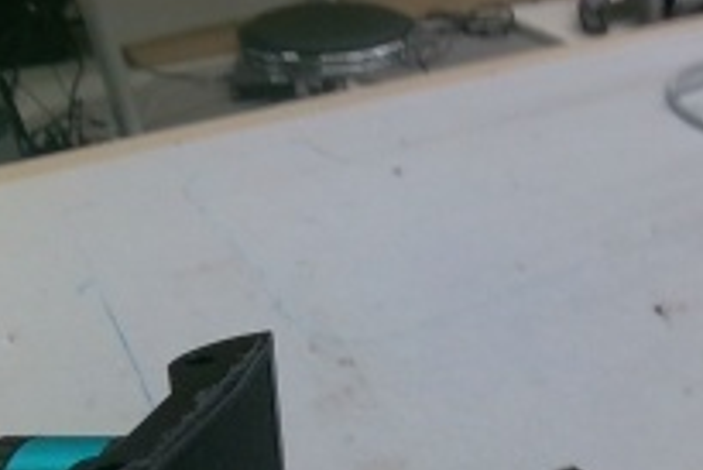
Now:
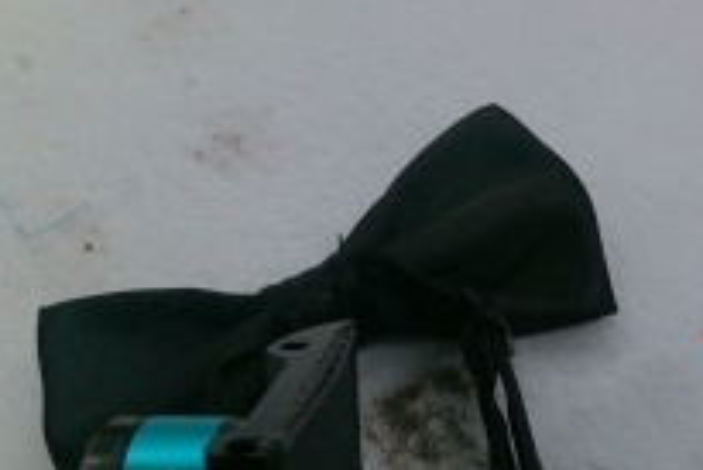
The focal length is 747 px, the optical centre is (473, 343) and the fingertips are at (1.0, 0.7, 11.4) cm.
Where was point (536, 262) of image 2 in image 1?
out of view
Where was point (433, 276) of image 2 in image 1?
out of view
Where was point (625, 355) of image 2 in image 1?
out of view
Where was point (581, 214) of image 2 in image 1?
out of view
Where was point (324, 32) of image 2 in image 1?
[448, 410]
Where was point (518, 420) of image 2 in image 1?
out of view
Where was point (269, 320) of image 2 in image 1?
out of view
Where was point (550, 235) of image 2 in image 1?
out of view
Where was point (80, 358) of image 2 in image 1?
out of view
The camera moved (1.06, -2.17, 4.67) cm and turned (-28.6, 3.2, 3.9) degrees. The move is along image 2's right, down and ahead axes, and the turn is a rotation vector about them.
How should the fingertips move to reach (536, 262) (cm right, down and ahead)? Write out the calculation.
In image 1: out of view, so can't triangulate
Depth ~ 13.6 cm
Right of the camera = (x - centre x) * depth / focal length = (536 - 473) * 13.6 / 747 = 1.1 cm
Down from the camera = (y - centre y) * depth / focal length = (262 - 343) * 13.6 / 747 = -1.5 cm
Offset = (right, down, depth) - fingertips = (1.1, -1.5, 13.6) - (1.0, 0.7, 11.4) = (0.1, -2.2, 2.2) cm
Between the fingers? no
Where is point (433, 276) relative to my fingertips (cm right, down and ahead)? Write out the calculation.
In image 1: out of view, so can't triangulate
Depth ~ 12.6 cm
Right of the camera = (x - centre x) * depth / focal length = (433 - 473) * 12.6 / 747 = -0.7 cm
Down from the camera = (y - centre y) * depth / focal length = (276 - 343) * 12.6 / 747 = -1.1 cm
Offset = (right, down, depth) - fingertips = (-0.7, -1.1, 12.6) - (1.0, 0.7, 11.4) = (-1.7, -1.8, 1.2) cm
Between the fingers? no
